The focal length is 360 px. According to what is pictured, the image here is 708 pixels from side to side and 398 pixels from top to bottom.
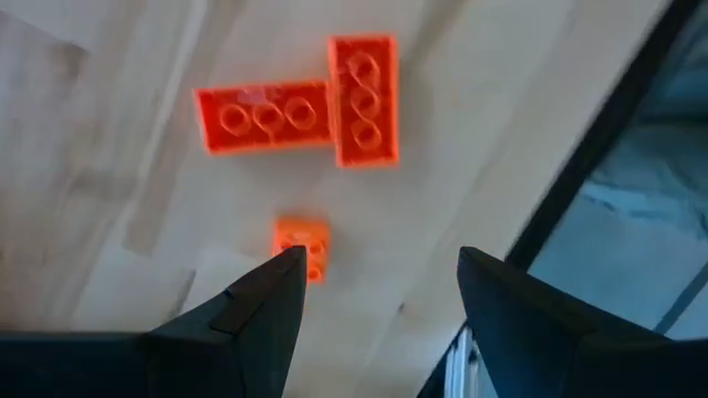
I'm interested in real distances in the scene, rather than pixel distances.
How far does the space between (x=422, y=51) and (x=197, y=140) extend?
13.8cm

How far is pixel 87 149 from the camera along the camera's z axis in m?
0.196

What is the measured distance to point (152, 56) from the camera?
0.609 ft

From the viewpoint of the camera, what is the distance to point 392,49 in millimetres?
176

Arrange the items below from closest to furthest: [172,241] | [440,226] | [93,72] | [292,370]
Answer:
[93,72] < [172,241] < [440,226] < [292,370]

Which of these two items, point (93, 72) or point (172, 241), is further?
point (172, 241)

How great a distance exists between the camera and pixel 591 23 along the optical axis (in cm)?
21.3

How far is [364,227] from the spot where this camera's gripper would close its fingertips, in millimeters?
127

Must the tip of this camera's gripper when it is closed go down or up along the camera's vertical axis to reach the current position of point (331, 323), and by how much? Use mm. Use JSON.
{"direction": "down", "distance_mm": 68}

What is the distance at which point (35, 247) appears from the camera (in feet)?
0.684

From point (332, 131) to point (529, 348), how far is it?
0.472ft

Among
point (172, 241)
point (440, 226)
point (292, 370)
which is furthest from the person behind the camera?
point (292, 370)

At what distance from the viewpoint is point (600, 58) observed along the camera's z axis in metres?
0.221

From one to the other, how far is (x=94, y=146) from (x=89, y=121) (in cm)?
1.4

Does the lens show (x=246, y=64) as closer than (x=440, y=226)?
Yes

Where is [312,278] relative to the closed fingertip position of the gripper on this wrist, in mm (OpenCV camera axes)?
(-37, 28, 112)

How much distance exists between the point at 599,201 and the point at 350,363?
0.713 ft

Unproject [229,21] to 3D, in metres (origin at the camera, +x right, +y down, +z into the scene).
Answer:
(-0.066, -0.095, 0.186)

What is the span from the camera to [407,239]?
244 mm

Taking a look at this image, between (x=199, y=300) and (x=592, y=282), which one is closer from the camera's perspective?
(x=199, y=300)

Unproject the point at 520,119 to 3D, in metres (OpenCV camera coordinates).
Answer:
(0.104, -0.053, 0.227)

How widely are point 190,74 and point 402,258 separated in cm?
17.1

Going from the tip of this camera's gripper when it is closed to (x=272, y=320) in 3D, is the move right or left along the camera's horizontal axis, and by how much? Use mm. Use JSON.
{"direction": "left", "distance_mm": 28}

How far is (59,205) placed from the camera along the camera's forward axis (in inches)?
8.00

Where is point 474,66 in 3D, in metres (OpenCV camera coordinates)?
(0.070, -0.081, 0.212)

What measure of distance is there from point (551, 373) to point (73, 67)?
0.238 metres

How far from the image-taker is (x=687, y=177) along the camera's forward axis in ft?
0.859
